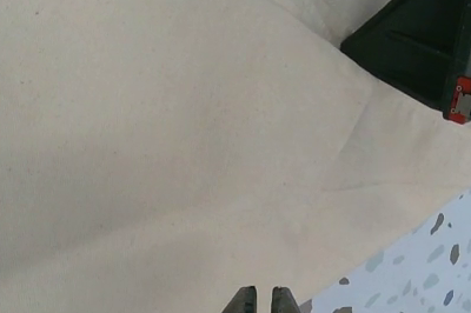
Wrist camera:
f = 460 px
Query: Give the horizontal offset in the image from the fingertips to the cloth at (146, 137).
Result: left by 5.9 centimetres
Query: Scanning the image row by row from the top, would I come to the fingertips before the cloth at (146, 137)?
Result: no
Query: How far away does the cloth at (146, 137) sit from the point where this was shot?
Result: 21.6 centimetres
